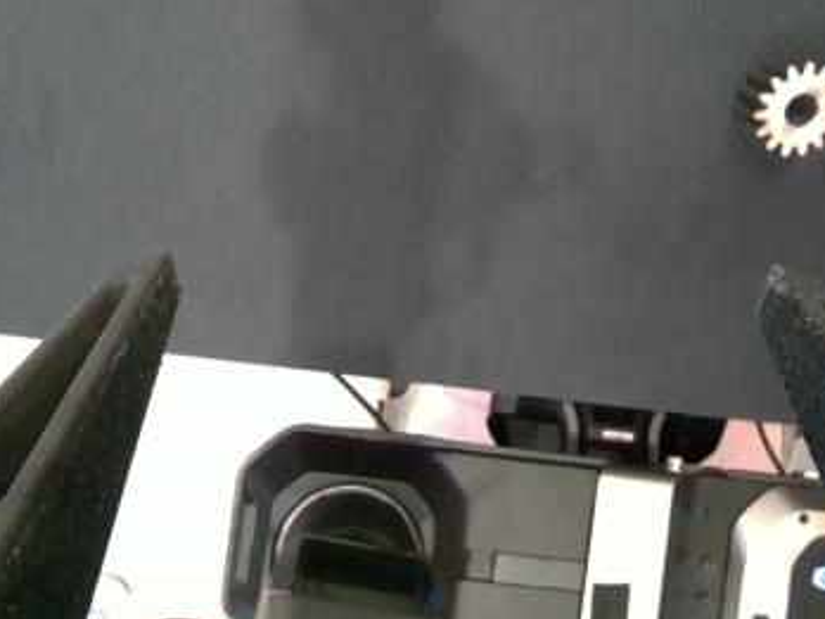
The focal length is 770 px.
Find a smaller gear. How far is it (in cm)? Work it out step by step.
Location: (792, 96)
Edges: (788, 68), (803, 155)
Apparent size = √((803 - 788)² + (155 - 68)²) = 88 px
True size ≈ 4.1 cm
Depth = focal length × true size / apparent size = 770 × 4.1 / 88 = 35.9 cm
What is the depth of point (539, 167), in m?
0.382
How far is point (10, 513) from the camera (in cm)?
7.5
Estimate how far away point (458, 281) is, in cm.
40.7
